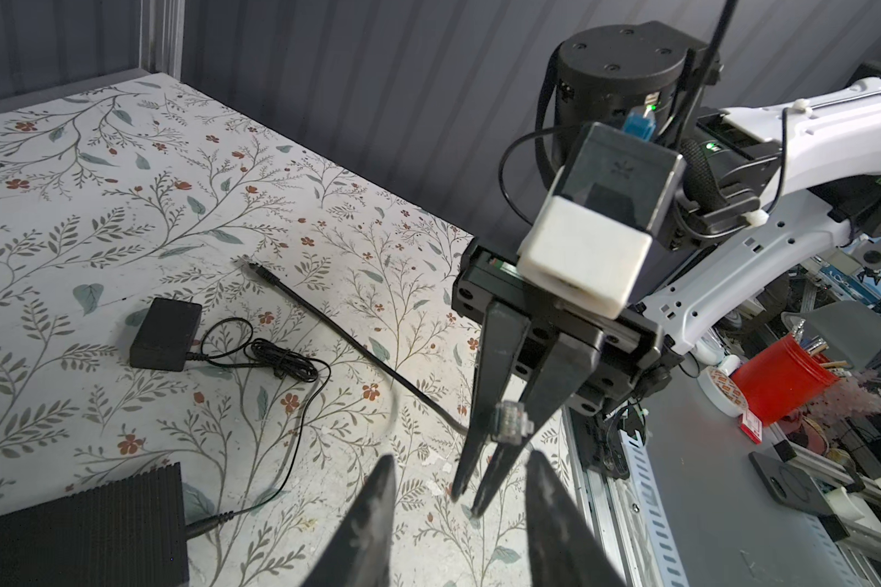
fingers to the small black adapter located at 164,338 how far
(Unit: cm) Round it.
~30 centimetres

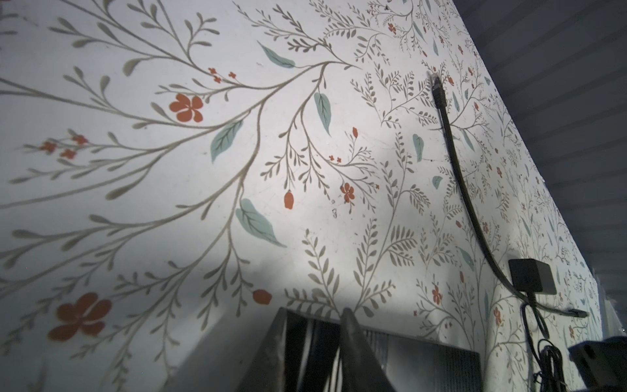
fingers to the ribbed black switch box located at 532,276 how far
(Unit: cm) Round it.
~30 centimetres

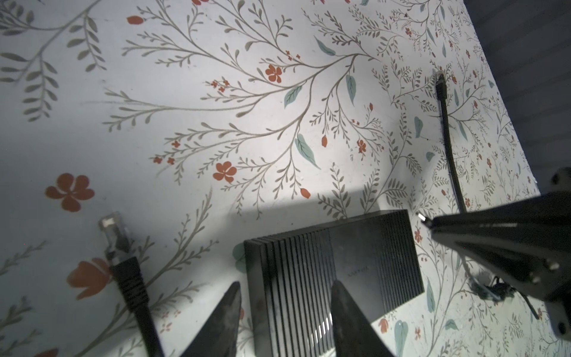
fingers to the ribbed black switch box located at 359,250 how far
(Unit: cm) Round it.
~7 centimetres

